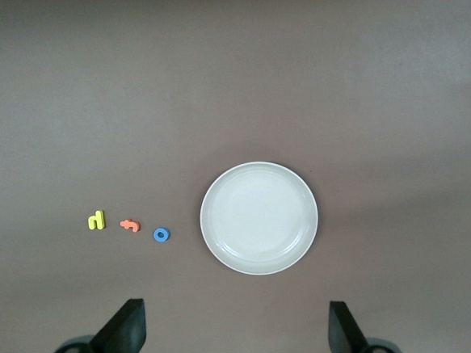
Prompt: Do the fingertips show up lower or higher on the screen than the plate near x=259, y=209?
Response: lower

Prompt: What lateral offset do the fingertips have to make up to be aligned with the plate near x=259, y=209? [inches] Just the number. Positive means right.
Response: 0.5

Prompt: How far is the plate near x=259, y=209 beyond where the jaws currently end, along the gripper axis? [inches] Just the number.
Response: 15.0

